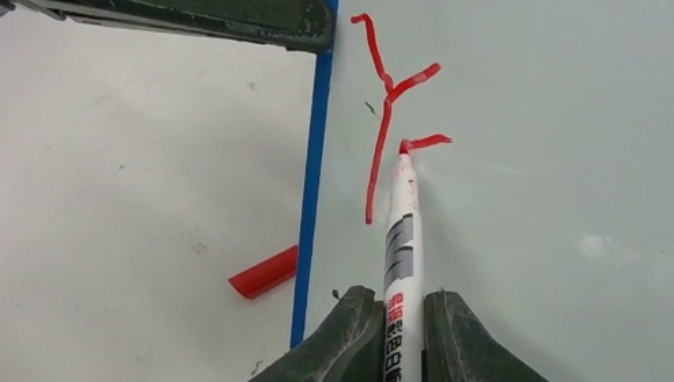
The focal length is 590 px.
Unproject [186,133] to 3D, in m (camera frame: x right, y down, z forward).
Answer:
(-0.097, -0.037, 0.406)

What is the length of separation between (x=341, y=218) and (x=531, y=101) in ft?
0.28

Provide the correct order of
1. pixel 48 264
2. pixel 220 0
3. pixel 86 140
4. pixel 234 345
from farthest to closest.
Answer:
pixel 86 140, pixel 48 264, pixel 234 345, pixel 220 0

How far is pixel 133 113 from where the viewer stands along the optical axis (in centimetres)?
42.6

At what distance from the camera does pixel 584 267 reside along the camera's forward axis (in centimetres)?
17.2

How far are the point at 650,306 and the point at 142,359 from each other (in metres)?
0.26

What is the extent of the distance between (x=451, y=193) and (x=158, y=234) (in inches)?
9.02

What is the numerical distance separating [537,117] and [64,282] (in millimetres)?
302

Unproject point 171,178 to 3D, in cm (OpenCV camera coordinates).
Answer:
(-10.2, -0.7, 38.9)

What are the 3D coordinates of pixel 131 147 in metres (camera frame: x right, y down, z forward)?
(-0.133, -0.028, 0.411)

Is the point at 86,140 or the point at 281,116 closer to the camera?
the point at 281,116

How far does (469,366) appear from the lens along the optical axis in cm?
8.7

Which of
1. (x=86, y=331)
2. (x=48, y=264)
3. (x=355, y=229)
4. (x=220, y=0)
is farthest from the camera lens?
(x=48, y=264)

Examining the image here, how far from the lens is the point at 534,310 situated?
0.18 meters

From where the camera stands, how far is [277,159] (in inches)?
14.87

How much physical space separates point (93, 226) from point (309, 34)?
24.7 cm

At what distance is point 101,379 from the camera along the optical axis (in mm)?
327

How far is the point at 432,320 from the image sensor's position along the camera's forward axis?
0.376ft

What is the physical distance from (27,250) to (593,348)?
339 mm

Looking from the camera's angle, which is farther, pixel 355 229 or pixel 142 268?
pixel 142 268

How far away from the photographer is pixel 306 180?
0.23 meters

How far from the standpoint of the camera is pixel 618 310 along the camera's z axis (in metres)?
0.17

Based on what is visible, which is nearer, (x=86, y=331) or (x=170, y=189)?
(x=86, y=331)
